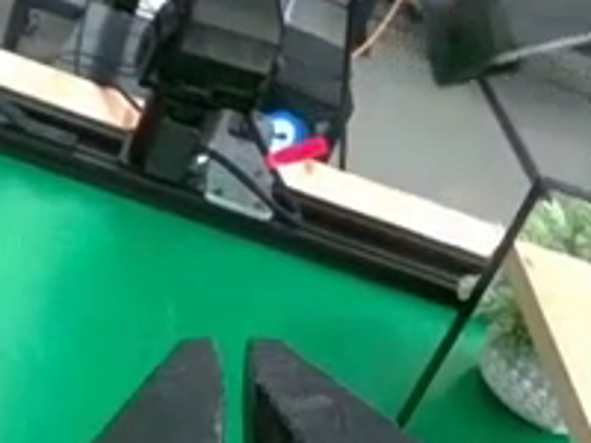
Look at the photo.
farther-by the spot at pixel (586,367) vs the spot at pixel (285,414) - 315 millimeters
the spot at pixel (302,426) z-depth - 83 millimeters
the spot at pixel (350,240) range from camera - 728 millimeters
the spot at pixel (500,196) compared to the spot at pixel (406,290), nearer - the spot at pixel (406,290)
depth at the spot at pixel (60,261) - 578 millimeters
